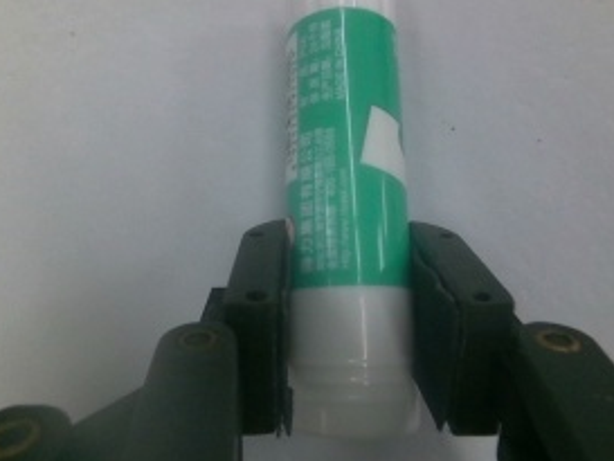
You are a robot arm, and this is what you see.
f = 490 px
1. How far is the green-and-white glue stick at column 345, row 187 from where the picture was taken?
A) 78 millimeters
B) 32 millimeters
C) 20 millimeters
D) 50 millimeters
A)
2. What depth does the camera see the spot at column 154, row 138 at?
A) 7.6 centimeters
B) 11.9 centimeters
B)
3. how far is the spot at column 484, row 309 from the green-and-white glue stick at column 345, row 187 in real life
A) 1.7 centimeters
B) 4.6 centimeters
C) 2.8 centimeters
C)
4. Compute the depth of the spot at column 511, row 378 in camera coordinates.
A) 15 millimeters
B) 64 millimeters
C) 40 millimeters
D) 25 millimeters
B)
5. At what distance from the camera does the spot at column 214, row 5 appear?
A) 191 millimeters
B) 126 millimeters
B)
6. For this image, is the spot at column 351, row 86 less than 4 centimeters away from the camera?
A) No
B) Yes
A)
